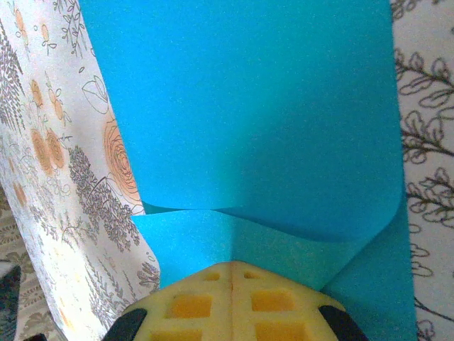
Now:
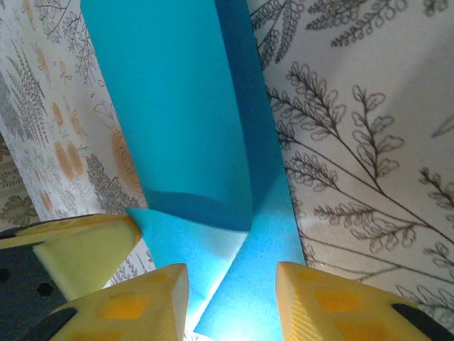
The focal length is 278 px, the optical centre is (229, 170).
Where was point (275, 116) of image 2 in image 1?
[405, 105]
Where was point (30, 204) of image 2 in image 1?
[3, 196]
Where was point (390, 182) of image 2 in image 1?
out of view
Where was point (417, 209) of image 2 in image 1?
out of view
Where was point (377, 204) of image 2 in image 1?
out of view
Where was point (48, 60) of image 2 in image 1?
[27, 24]
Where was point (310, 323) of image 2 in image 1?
on the gripper
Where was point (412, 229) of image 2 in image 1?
out of view
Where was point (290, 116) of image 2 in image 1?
[443, 104]
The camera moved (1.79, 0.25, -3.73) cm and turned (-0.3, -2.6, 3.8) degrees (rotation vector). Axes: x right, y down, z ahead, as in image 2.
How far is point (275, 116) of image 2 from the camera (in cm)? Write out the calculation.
In image 1: (405, 105)
Lens distortion: small
With the camera's turn undone = (405, 105) rotated by (0.3, 2.6, -3.8) degrees = (418, 89)
Parallax in x = 418 - 275 = 143 px
Pixels from centre = 418 - 229 = 189 px
Depth = (focal length · move right - pixels from centre · move ahead) / parallax = (278 · 1.79 - 189 · (-3.73)) / 143 = (497.62 - (-704.97)) / 143 = 1202.59 / 143 = 8.4 cm
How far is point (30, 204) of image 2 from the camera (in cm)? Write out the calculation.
In image 1: (3, 196)
Lens distortion: small
With the camera's turn undone = (3, 196) rotated by (0.3, 2.6, -3.8) degrees = (25, 208)
Parallax in x = 25 - 30 = -5 px, too small to triangulate
Estimated depth ≈ 59.5 cm
